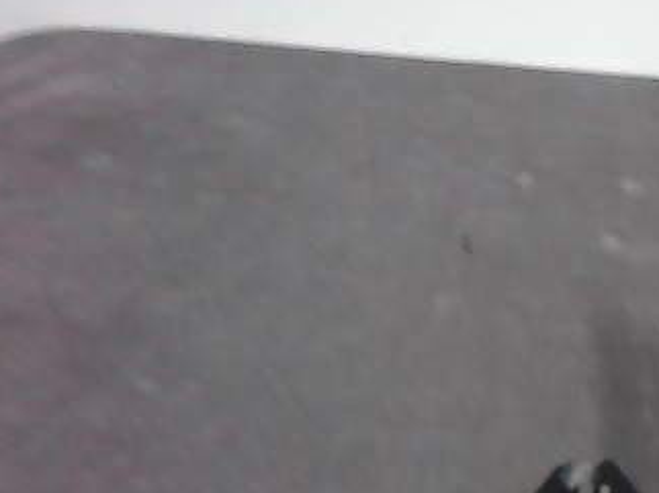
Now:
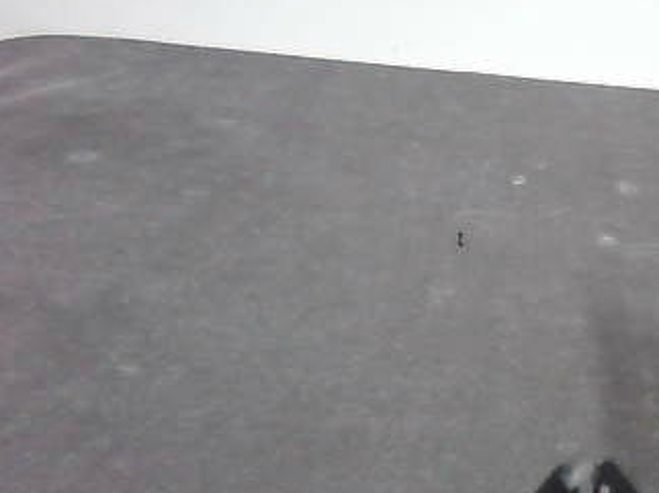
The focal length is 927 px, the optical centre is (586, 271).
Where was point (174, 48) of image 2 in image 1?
[185, 42]
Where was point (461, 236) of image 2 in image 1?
[467, 240]
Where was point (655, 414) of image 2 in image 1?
[653, 425]
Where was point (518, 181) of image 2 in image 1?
[524, 180]
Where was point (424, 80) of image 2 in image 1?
[431, 73]
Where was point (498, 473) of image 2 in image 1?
[499, 488]
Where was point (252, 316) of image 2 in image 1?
[263, 327]
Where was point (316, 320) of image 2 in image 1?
[324, 331]
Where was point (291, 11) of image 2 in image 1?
[299, 4]
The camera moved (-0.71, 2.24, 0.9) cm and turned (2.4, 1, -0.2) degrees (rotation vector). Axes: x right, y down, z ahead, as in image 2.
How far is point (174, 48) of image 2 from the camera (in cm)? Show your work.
Match in image 1: (185, 42)
Lens distortion: small
Without the rotation = (185, 42) rotated by (-2.4, -1, 0.2) degrees = (170, 80)
Disparity in y = 80 − 48 = 32 px
Pixels from centre = 80 − 271 = -191 px
Depth = (focal length × move down − pixels from centre × move ahead) / disparity = (927 × 2.24 − (-191) × 0.9) / 32 = (2076.48 − (-171.9)) / 32 = 2248.38 / 32 = 70.3 cm
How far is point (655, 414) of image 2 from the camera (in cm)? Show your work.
Match in image 1: (653, 425)
Lens distortion: small
Without the rotation = (653, 425) rotated by (-2.4, -1, 0.2) degrees = (637, 465)
Disparity in y = 465 − 414 = 51 px
Pixels from centre = 465 − 271 = 194 px
Depth = (focal length × move down − pixels from centre × move ahead) / disparity = (927 × 2.24 − 194 × 0.9) / 51 = (2076.48 − 174.6) / 51 = 1901.88 / 51 = 37.3 cm
